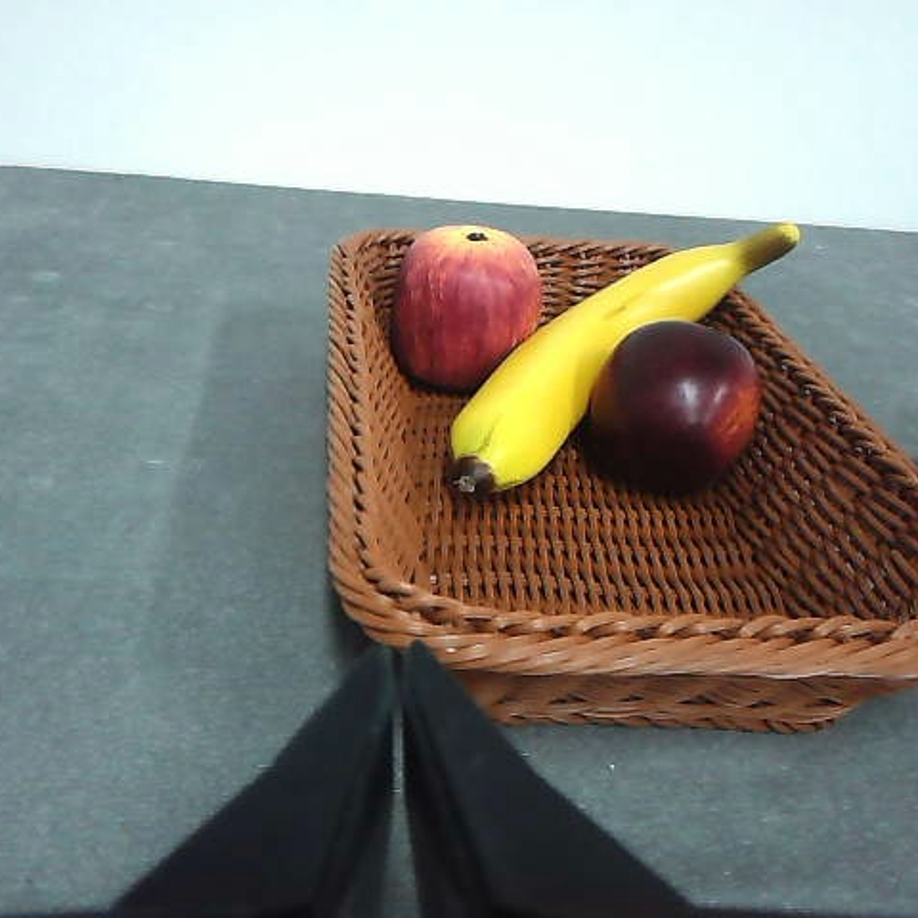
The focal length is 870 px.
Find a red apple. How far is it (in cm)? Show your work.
Pixel: (465, 303)
Edge pixels: (466, 226), (466, 391)
Span in pixels = 391 − 226 = 165 px
Physical span ≈ 7.5 cm
Depth = focal length × physical span / span in pixels = 870 × 7.5 / 165 = 39.5 cm
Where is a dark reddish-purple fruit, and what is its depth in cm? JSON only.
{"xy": [672, 402], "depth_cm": 32.9}
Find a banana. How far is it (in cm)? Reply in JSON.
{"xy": [597, 354], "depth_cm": 37.1}
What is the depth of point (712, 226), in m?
0.717
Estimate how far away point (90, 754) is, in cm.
24.3
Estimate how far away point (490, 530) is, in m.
0.335
